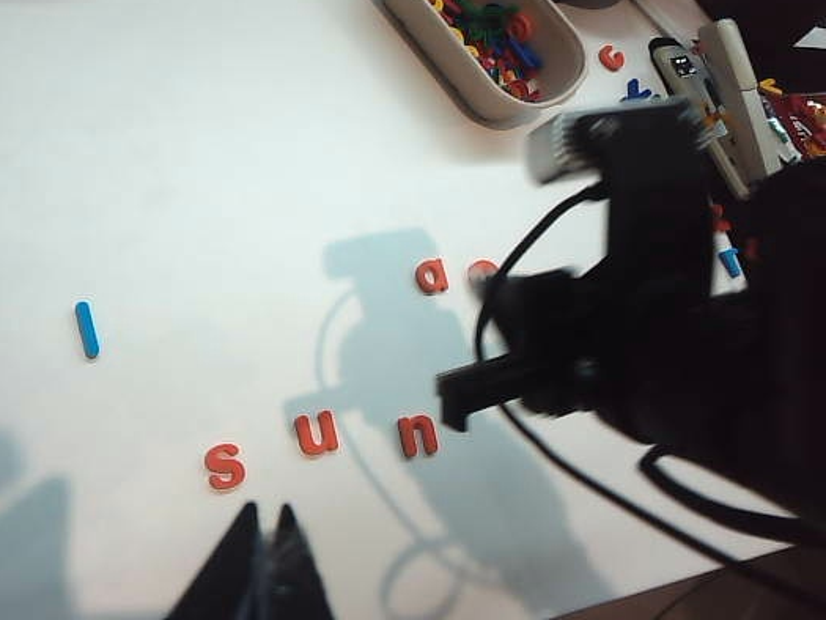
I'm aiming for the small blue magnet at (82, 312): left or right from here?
Left.

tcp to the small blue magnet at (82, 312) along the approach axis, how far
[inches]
10.4 inches.

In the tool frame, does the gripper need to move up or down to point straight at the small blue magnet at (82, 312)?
Down.

